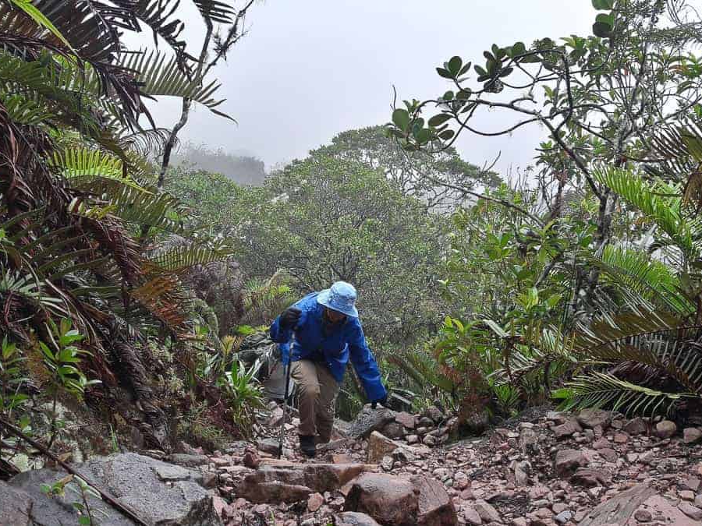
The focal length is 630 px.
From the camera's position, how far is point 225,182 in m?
19.6

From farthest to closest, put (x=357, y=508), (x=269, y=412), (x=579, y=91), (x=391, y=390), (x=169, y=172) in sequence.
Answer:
(x=169, y=172) > (x=391, y=390) > (x=269, y=412) > (x=579, y=91) > (x=357, y=508)

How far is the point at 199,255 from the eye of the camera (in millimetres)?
5068

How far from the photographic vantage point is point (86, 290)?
3098 millimetres

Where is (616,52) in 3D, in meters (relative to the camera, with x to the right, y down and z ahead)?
(2.30, -1.83, 5.52)

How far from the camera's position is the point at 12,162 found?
2.75 metres

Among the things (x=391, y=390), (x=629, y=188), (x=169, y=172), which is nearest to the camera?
(x=629, y=188)

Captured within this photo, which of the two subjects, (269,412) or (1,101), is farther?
(269,412)

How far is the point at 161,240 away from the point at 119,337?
5.05 metres

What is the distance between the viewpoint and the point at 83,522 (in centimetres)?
167

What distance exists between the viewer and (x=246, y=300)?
1108cm

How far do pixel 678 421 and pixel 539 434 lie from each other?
2.61 ft

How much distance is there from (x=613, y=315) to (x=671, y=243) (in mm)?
1040

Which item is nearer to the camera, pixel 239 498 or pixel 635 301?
pixel 239 498

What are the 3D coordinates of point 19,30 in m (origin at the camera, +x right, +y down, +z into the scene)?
(-1.50, -1.05, 2.86)

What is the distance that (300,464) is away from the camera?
3392 millimetres

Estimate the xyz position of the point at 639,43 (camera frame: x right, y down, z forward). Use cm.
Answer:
(246, -187, 541)

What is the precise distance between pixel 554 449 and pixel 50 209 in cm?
308

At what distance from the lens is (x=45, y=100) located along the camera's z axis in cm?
365

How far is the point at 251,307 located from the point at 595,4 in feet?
24.9

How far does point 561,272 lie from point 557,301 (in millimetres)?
593

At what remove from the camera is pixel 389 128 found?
507cm

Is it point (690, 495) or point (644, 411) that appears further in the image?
point (644, 411)
